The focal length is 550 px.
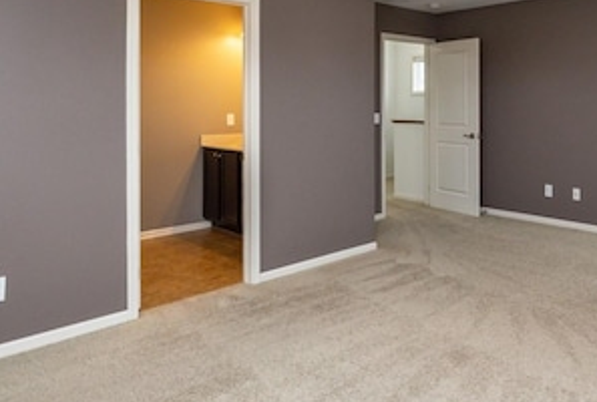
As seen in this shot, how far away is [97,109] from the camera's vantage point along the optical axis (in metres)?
3.52

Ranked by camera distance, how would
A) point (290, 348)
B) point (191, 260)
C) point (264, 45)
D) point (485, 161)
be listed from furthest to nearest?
point (485, 161), point (191, 260), point (264, 45), point (290, 348)

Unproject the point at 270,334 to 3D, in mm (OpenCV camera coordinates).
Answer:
(-117, 742, 3373)

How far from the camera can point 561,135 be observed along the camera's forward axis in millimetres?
5225

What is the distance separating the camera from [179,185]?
6.08 metres

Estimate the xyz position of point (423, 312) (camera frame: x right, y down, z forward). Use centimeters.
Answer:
(80, 69, 347)

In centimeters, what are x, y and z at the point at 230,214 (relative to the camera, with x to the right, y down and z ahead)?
(-60, 10, 576)

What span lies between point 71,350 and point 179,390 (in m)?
0.86

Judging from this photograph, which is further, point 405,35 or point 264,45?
point 405,35

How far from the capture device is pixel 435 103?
651 cm

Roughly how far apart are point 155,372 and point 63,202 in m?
1.13

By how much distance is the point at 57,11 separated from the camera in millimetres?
3327

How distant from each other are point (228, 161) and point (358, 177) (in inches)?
57.3

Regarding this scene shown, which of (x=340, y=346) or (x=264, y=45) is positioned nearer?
(x=340, y=346)

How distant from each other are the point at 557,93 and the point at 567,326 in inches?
119

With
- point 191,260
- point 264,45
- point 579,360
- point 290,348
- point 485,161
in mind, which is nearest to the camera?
point 579,360

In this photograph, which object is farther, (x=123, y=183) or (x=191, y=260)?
(x=191, y=260)

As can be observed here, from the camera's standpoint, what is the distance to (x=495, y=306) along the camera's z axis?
136 inches

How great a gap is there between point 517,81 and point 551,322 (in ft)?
10.9

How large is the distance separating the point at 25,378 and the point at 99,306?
2.01ft

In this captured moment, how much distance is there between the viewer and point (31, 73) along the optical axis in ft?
10.9

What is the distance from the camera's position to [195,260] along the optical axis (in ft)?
16.6

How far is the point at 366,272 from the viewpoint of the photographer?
4352 mm
